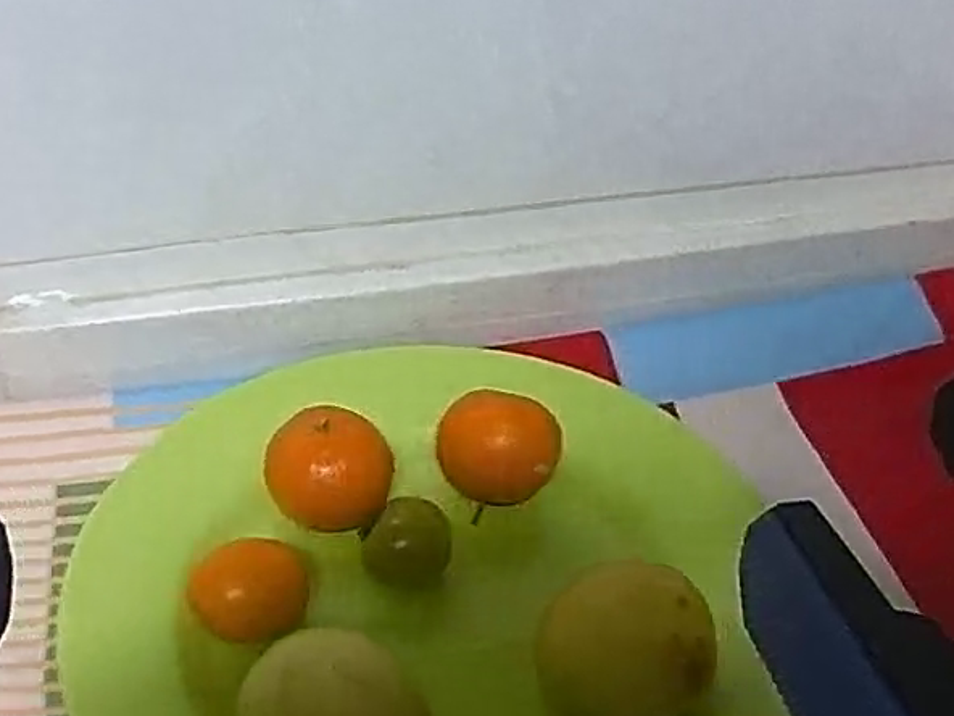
Does the width of the orange located at x=327, y=465 fall short of 20 mm?
Answer:
no
right or left: to end up in the horizontal centre of the frame, which way does the orange located at x=327, y=465 move?
Answer:
right
